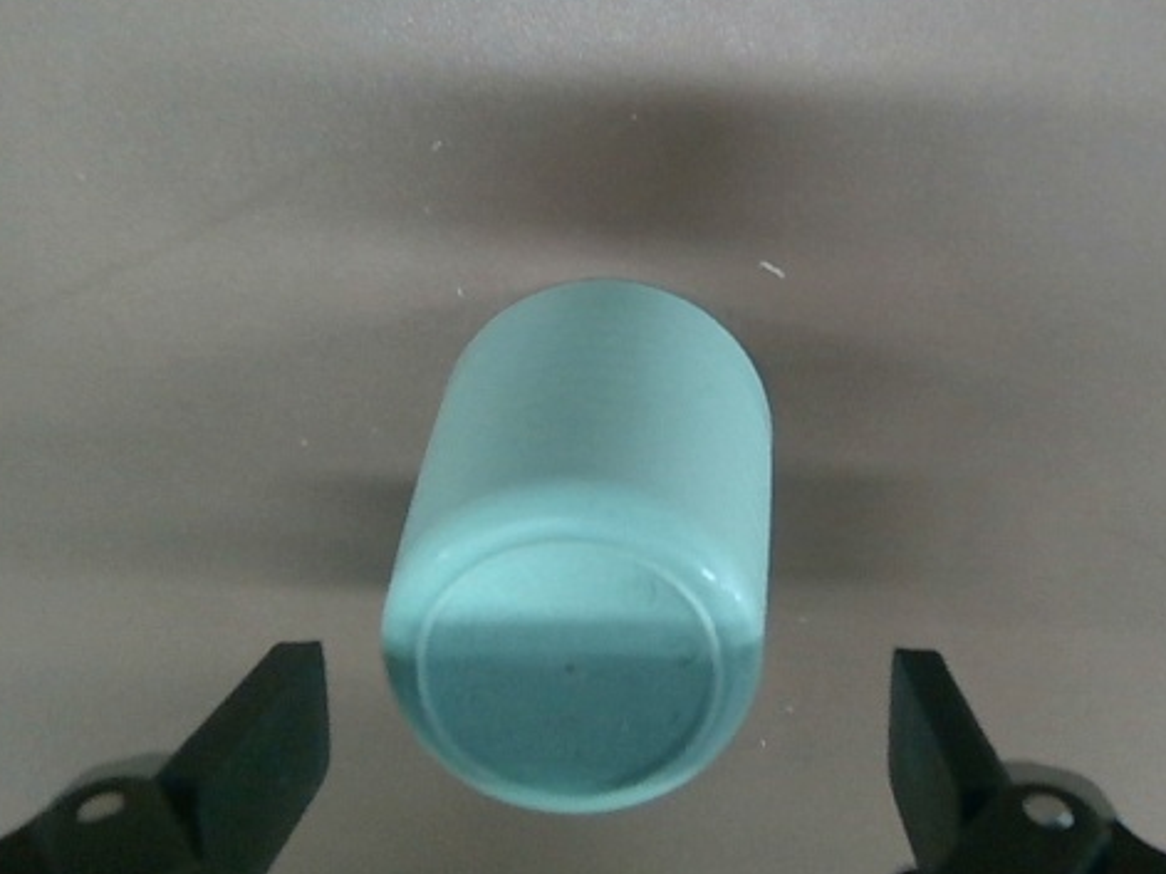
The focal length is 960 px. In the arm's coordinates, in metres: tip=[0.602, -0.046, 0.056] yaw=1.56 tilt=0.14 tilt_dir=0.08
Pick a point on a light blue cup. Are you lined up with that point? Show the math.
Light blue cup: at (573, 610)
Spot straight below the gripper: (619, 671)
Gap right in the image: about -0.004 m
Gap up in the image: about 0.027 m
Image right, in the arm's axes = (cos(yaw), sin(yaw)) = (cos(1.56), sin(1.56)) = (0.011, 1.000)
Image up, in the arm's axes = (-sin(yaw), cos(yaw)) = (-1.000, 0.011)
Move = gap right * image right + gap up * image up = -0.004 * (0.011, 1.000) + 0.027 * (-1.000, 0.011) = (-0.027, -0.004) m
Target = tip + move = (0.602, -0.046) + (-0.027, -0.004) = (0.575, -0.050) m
Distance to move = sqrt((-0.027)^2 + (-0.004)^2) = 0.027 m
Lined up (within 0.02 m)? 0.027 >= 0.02, so no
